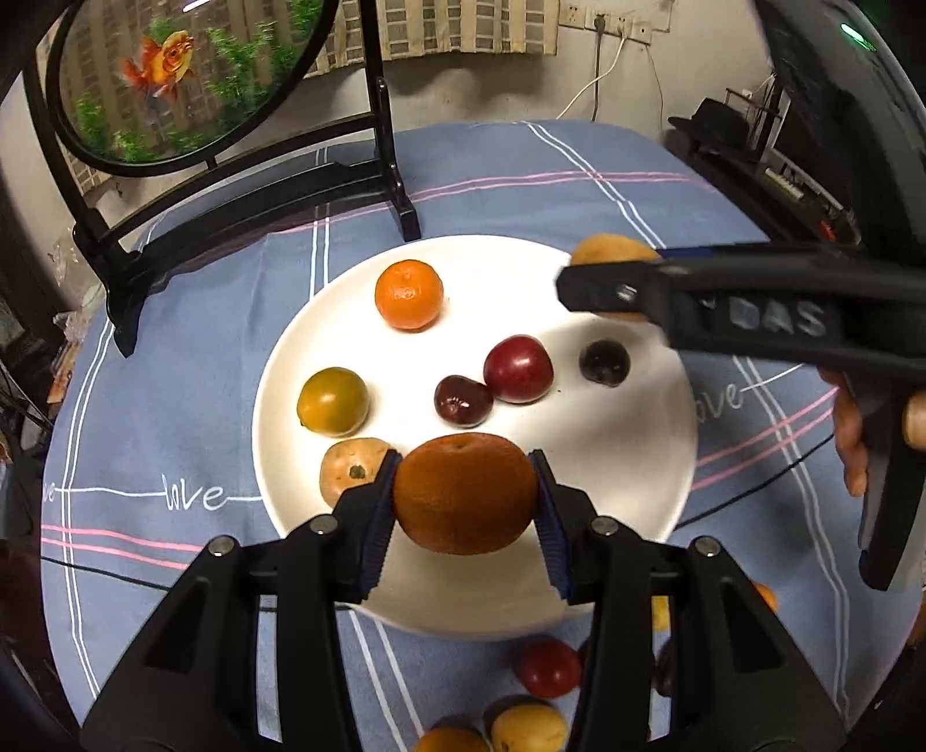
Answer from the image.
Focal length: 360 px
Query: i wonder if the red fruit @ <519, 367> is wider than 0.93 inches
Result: yep
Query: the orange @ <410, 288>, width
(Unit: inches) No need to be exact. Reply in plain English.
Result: About 2 inches, judging by the image.
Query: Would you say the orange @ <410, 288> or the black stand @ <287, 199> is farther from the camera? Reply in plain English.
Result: The black stand, by depth.
